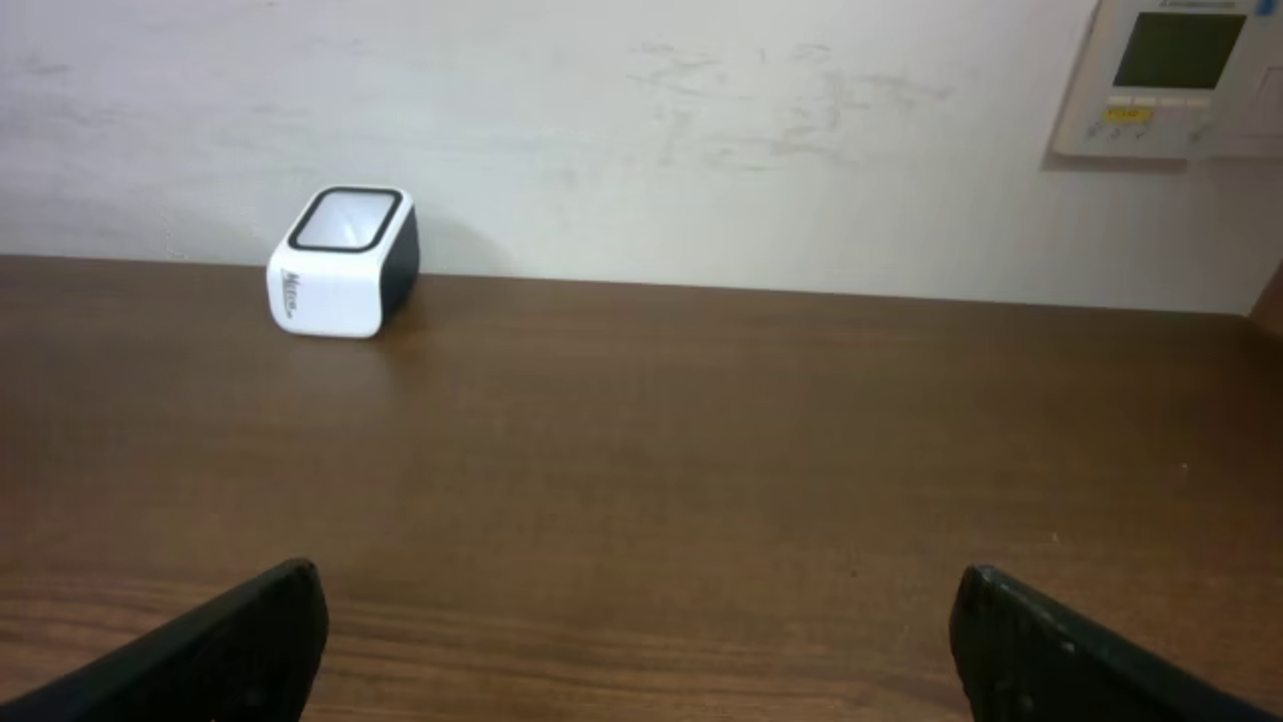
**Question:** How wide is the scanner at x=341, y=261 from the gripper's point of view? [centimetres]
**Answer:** 11.6 cm or so.

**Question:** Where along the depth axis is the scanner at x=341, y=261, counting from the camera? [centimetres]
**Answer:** Depth: 49.4 cm.

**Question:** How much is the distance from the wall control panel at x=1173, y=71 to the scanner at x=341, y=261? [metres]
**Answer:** It comes to 0.681 m.

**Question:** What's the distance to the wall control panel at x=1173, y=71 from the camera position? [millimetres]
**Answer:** It's roughly 523 mm from the lens.

